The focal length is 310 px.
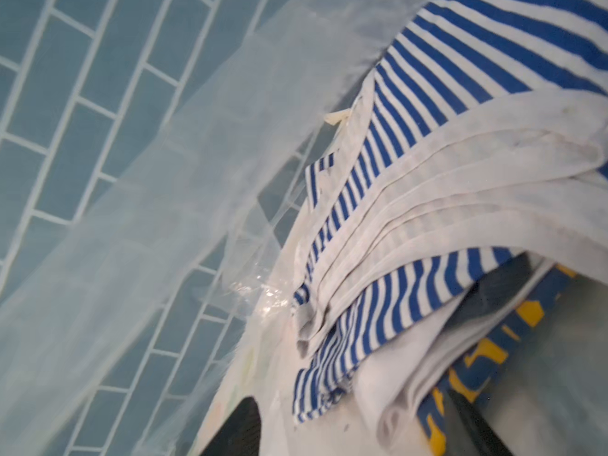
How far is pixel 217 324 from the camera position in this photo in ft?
1.559

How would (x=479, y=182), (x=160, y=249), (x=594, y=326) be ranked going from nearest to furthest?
1. (x=594, y=326)
2. (x=479, y=182)
3. (x=160, y=249)

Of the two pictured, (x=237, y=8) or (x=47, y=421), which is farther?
(x=47, y=421)

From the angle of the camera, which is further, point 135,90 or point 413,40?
point 135,90

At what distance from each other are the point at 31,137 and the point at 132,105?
10.1cm

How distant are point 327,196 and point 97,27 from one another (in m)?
0.306

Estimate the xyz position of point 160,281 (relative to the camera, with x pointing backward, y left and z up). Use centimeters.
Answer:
(-44.0, 18.4, -6.5)

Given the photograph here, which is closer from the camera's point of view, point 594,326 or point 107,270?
point 594,326

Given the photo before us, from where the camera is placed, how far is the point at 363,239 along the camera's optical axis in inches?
6.90

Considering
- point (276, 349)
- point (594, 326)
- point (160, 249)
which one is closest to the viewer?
point (594, 326)

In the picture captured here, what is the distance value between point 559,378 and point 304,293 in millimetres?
180

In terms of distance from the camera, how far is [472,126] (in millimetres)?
126

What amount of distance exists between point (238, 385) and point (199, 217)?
0.199m

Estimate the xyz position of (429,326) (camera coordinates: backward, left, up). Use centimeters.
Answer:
(-11.0, -4.7, -3.4)

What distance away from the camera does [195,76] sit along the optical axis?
0.384 meters

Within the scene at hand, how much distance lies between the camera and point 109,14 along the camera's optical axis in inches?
13.89

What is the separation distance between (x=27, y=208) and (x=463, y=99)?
44.8cm

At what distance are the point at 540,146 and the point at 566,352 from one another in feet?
0.211

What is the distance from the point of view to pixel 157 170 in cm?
40.3

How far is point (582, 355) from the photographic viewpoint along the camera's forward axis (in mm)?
85

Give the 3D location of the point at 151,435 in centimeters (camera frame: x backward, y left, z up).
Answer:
(-50.0, 22.2, -28.8)

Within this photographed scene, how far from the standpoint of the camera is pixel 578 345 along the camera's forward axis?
8.7 cm

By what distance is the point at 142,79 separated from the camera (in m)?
0.375
